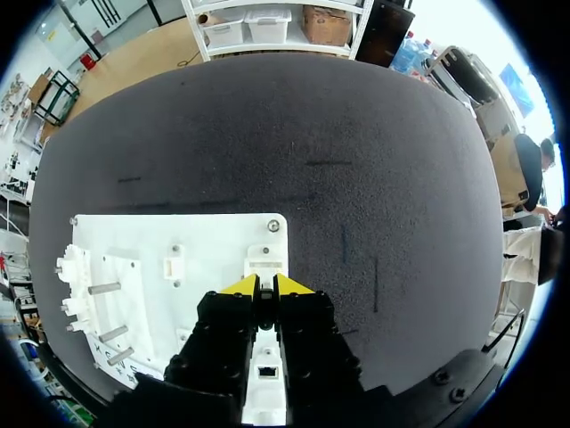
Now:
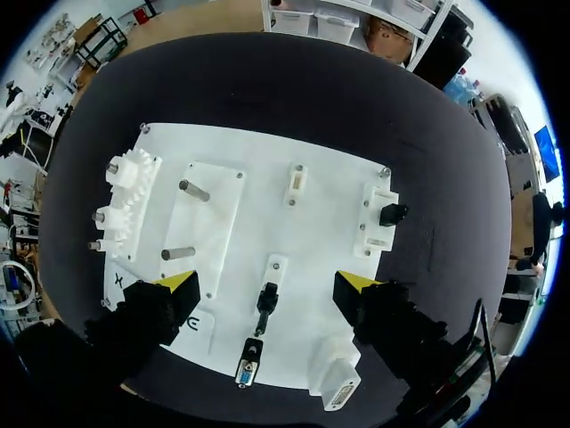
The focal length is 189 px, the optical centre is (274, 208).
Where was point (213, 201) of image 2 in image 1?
[124, 288]
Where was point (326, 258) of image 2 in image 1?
hidden
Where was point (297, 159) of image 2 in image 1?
[176, 236]
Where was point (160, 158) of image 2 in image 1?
[88, 250]
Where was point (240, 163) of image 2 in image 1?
[135, 251]
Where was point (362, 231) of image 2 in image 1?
hidden
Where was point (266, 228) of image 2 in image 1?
[167, 308]
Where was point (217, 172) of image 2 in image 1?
[121, 263]
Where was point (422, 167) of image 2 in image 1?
[344, 189]
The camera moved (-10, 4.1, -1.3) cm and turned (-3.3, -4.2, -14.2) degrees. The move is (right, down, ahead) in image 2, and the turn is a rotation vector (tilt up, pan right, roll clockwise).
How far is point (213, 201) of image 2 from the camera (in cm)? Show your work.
Match in image 1: (124, 288)
Lens distortion: too large to triangulate
Estimated depth ~ 15.9 cm
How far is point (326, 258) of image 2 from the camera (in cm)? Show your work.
Match in image 1: hidden, so can't triangulate
Estimated depth ~ 15.5 cm
